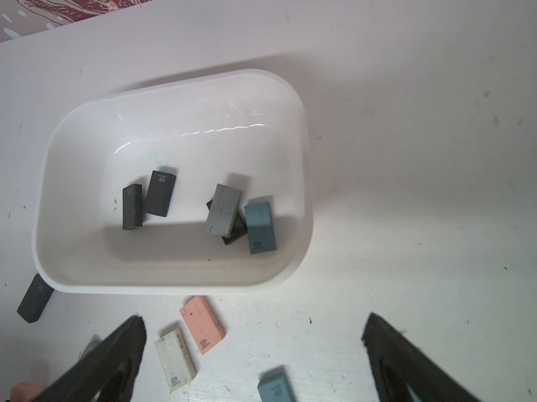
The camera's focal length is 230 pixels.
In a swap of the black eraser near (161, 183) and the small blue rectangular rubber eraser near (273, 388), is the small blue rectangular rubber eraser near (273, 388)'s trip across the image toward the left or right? Left.
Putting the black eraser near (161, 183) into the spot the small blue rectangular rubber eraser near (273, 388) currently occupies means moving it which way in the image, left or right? Right.
